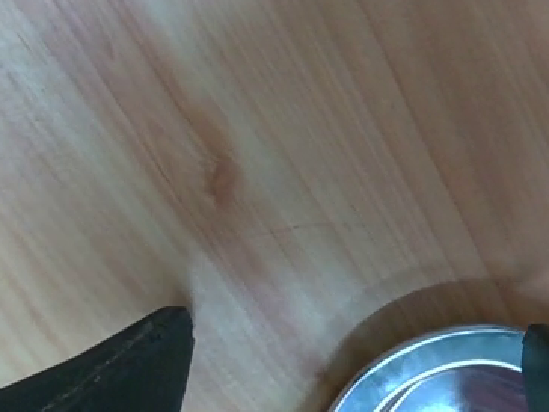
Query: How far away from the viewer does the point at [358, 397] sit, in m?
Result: 0.160 meters
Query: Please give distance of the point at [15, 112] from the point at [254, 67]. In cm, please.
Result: 4.7 centimeters
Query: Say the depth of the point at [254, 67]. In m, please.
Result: 0.132 meters
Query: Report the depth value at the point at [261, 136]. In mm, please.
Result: 137 millimeters
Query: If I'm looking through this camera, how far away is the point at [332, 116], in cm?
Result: 13.6 centimeters
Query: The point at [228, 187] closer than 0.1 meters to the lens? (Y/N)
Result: N
